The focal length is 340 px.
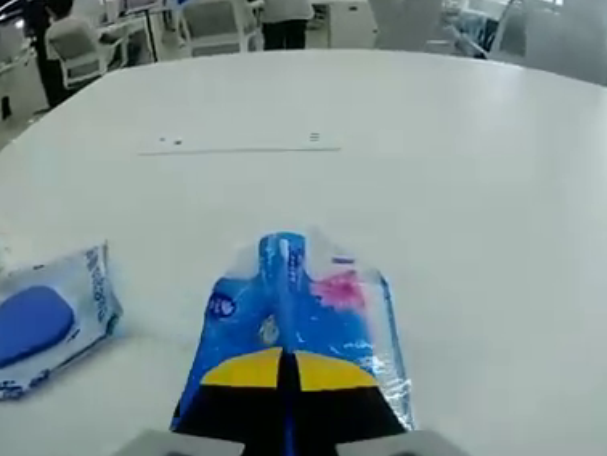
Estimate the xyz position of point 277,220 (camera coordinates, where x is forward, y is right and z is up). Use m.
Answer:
(0.327, -0.025, 0.007)

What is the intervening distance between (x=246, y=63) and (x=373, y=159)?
558mm

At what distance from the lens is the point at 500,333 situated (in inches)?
8.60

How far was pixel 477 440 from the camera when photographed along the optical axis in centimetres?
16.1

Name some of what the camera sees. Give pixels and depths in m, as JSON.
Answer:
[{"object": "blue plastic packet", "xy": [294, 323], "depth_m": 0.137}]

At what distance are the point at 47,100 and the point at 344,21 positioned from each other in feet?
11.09

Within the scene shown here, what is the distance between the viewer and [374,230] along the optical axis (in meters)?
0.31

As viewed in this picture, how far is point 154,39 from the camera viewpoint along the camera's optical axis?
10.391 feet

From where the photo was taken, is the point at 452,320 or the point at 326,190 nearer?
the point at 452,320

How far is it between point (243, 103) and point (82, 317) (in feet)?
1.49

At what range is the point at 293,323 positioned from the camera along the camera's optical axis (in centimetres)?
13.6

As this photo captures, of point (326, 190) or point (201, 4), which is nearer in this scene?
point (326, 190)

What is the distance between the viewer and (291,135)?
0.46 meters

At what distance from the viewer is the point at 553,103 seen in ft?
1.93

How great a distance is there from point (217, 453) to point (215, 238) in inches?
10.33

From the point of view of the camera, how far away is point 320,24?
2980mm

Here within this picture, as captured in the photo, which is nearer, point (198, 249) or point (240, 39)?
point (198, 249)

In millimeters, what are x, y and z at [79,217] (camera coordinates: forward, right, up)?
(341, -266, 9)
